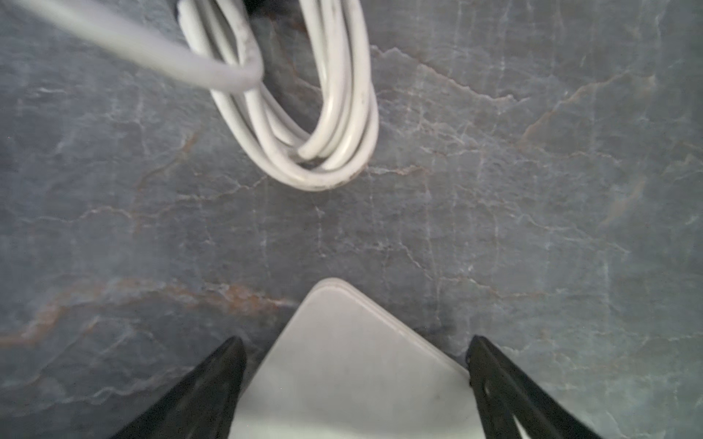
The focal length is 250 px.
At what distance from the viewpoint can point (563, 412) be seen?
6.3 centimetres

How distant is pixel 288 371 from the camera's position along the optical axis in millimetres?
97

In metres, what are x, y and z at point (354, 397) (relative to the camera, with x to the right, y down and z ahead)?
(0.001, 0.069, 0.099)

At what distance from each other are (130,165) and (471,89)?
0.134 m

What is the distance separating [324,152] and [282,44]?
4.7 cm

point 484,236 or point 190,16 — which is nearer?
point 190,16

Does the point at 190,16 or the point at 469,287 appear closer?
the point at 190,16

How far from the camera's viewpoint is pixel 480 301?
10.3cm

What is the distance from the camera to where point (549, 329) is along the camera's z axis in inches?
4.16

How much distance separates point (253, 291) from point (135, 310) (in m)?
0.046

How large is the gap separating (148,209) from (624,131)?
0.193m

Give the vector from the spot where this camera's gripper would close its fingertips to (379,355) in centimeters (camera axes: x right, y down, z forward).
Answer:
(1.1, 0.1, 0.3)

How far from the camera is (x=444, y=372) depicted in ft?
0.327

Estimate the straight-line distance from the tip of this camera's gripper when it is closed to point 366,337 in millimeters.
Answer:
8

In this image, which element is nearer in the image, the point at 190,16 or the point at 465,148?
the point at 190,16

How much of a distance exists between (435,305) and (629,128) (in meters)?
0.106

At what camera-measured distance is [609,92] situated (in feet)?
0.329

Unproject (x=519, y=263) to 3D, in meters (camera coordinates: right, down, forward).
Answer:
(0.070, 0.019, 0.103)

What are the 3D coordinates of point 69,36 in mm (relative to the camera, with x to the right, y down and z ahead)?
(-102, -60, 89)

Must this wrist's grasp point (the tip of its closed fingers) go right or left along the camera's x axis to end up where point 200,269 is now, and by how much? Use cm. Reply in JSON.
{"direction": "left", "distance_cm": 6.0}

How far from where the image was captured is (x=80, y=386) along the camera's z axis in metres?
0.097

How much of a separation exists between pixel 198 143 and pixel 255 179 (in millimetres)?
25

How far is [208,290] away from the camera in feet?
0.319

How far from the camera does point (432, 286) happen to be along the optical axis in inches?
4.01

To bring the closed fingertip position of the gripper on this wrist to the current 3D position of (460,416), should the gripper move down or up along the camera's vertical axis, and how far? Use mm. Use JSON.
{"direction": "down", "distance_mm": 27}
